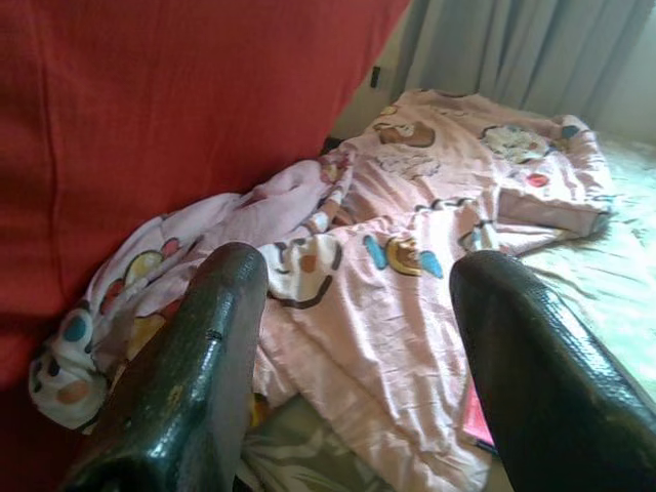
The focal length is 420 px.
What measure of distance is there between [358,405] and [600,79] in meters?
1.483

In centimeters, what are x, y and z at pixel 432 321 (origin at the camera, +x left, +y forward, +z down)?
(-13.7, 56.1, 9.9)

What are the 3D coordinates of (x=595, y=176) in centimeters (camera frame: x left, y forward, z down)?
(-66.1, 102.6, -18.0)

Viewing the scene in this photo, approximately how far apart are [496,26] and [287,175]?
3.690 ft

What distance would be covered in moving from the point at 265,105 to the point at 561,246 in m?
0.631

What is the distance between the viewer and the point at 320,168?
0.882m

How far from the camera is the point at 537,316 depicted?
2.70 inches

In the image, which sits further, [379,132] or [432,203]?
[379,132]

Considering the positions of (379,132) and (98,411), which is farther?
(379,132)

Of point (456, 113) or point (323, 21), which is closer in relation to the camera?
point (323, 21)

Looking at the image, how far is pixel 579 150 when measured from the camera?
3.817 ft

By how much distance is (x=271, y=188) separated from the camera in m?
0.691

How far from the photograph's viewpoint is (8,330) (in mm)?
421

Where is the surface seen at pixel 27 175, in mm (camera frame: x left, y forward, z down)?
(252, 338, -60)

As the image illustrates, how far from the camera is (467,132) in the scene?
45.79 inches

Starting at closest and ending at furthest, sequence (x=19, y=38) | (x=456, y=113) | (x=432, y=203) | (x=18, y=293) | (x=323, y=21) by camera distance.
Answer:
(x=19, y=38), (x=18, y=293), (x=323, y=21), (x=432, y=203), (x=456, y=113)

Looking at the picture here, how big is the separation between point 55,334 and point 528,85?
1.604 meters

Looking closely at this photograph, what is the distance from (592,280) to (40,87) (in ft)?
2.790

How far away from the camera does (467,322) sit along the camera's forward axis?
3.75 inches

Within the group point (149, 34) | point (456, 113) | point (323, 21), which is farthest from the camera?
point (456, 113)

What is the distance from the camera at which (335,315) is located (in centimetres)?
50.9

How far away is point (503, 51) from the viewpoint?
1.457 m

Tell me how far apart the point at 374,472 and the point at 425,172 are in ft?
2.197
